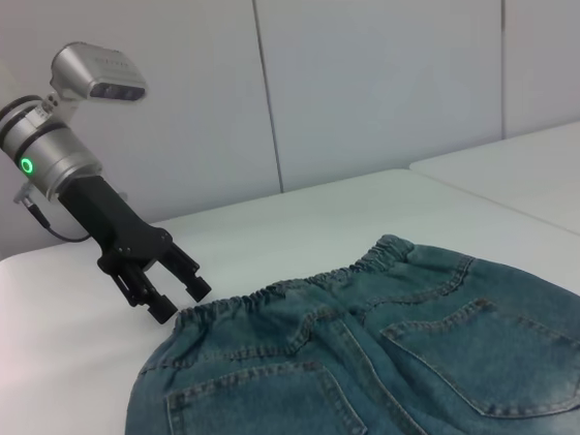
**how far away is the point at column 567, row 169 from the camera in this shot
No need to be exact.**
82cm.

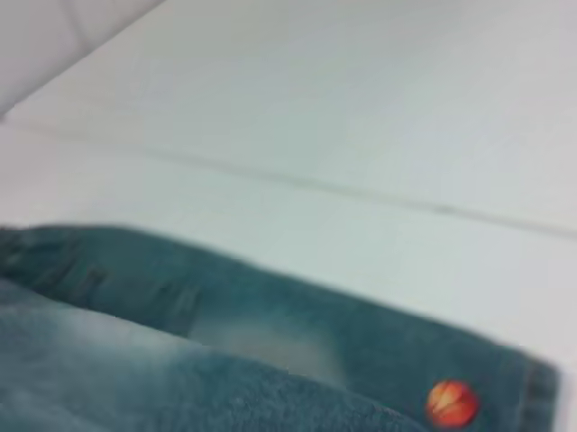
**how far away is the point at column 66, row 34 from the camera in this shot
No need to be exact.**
85cm.

